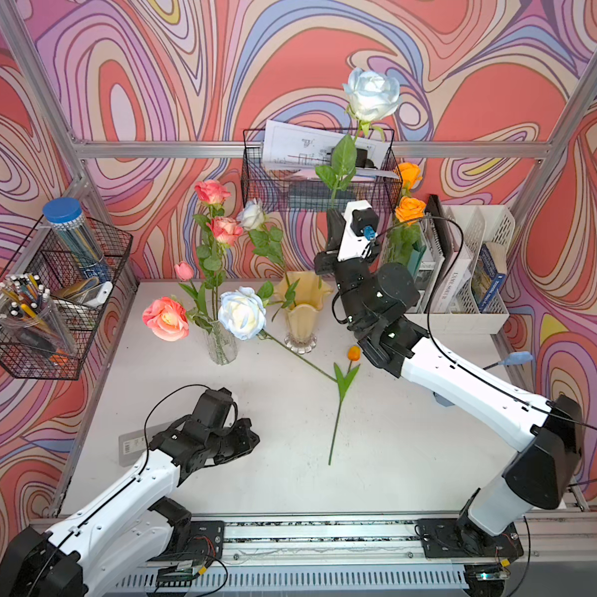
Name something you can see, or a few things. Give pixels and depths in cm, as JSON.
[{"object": "small pink rosebud", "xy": [185, 272], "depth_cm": 82.1}, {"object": "blue treehouse book", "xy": [488, 278], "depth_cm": 102.4}, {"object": "blue lid pencil jar", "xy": [67, 217], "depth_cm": 70.8}, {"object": "black white magazine", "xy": [439, 224], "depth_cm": 94.1}, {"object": "cup of pencils", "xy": [30, 312], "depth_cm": 60.0}]
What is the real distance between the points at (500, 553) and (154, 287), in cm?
117.9
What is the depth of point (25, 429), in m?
0.775
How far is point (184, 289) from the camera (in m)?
0.854
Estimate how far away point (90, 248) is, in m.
0.776
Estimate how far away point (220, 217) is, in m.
0.831
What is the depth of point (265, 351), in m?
1.045
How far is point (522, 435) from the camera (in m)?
0.439
